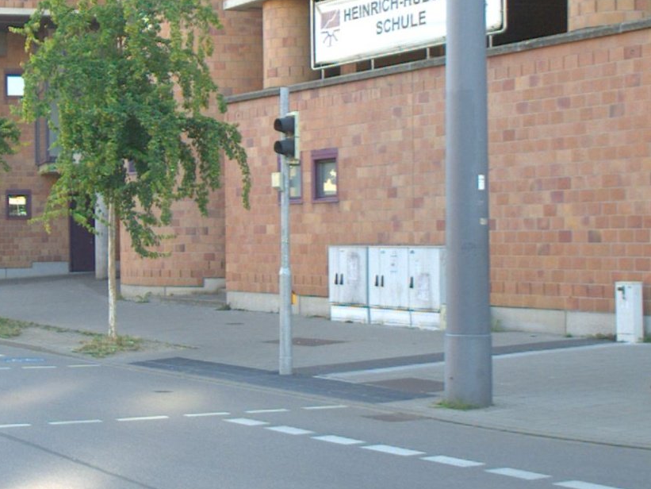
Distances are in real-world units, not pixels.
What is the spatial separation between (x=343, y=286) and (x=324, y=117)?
3415mm

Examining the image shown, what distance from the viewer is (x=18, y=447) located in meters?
10.8

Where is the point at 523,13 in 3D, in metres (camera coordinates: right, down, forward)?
(4.41, -4.95, 29.48)

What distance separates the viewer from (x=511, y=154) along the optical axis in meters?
21.7

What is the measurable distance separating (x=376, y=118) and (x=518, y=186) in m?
3.90

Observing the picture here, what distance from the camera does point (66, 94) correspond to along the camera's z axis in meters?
19.7

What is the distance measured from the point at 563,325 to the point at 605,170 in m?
2.47

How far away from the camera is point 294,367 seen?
16617 mm

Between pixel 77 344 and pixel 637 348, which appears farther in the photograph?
pixel 77 344

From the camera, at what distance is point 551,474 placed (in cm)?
981

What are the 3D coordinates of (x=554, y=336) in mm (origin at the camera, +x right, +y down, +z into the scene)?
(3625, 1390, 21030)

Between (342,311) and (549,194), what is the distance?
5.31 meters

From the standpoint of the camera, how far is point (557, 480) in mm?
9521

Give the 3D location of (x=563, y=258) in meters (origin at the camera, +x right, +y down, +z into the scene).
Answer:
(3.73, 0.20, 20.81)

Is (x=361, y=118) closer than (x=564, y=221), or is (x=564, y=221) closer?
(x=564, y=221)

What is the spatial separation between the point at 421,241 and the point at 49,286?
21.5 meters

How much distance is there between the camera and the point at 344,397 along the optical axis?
48.5 ft

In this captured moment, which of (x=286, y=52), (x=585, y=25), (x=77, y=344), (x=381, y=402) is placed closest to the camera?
(x=381, y=402)

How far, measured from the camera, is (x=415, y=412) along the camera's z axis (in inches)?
529

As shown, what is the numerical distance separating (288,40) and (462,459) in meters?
18.1

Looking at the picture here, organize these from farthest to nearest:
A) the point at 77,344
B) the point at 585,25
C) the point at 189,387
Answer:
the point at 77,344 → the point at 585,25 → the point at 189,387

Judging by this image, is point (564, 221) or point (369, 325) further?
point (369, 325)

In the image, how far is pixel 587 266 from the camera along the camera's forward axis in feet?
67.1
